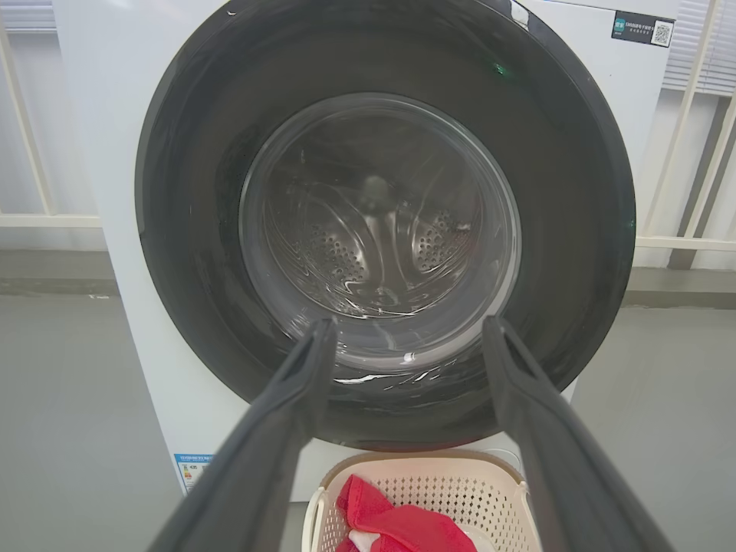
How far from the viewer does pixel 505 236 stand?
407 mm

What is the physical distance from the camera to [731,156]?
1.15 m

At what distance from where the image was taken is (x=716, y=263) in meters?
1.38

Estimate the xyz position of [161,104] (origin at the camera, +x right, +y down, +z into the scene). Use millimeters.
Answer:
(-180, -150, 338)

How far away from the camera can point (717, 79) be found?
41.45 inches

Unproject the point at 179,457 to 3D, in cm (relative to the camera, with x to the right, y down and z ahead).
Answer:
(-26.7, 26.0, 56.2)

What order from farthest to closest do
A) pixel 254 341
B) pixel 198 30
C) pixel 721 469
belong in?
1. pixel 721 469
2. pixel 254 341
3. pixel 198 30

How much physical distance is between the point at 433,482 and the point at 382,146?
1.554 feet

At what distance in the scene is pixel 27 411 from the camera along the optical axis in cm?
82.6

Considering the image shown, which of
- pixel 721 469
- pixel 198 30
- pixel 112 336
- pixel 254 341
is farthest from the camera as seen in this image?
pixel 112 336

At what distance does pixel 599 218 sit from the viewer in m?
0.32

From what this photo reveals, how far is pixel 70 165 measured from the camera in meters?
1.05

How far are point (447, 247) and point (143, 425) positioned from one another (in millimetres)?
717

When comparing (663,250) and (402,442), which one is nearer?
(402,442)

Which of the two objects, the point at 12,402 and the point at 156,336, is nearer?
the point at 156,336

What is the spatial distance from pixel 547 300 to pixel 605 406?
604mm

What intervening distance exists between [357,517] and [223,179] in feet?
1.45

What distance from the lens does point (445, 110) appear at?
348 mm

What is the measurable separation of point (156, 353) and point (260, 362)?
5.47 inches

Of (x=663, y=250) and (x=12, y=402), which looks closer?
(x=12, y=402)

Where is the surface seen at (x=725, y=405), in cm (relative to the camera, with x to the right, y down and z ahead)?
(83.9, 30.7, 77.6)

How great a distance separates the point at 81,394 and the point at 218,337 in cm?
66.9

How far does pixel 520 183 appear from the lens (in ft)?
1.17
